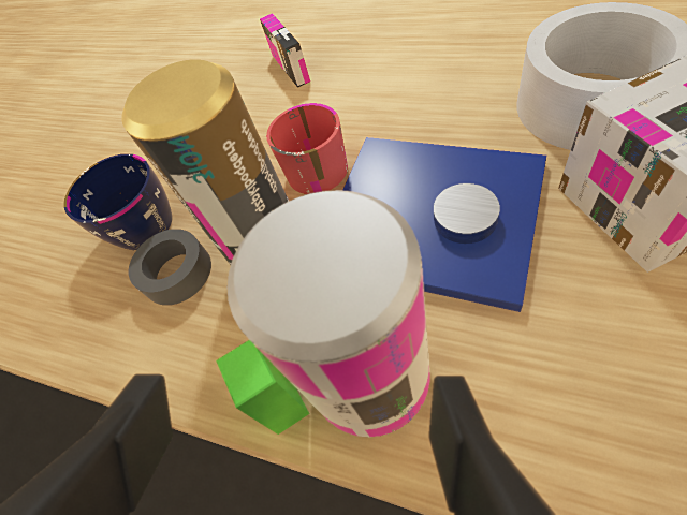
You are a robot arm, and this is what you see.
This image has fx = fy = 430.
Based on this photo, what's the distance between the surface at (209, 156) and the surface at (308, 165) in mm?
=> 112 mm
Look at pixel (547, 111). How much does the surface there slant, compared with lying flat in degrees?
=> 90°
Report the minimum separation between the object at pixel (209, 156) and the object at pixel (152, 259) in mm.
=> 18 mm
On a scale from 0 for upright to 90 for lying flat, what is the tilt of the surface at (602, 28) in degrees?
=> 0°
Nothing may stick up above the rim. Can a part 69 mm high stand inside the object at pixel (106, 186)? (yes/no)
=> No
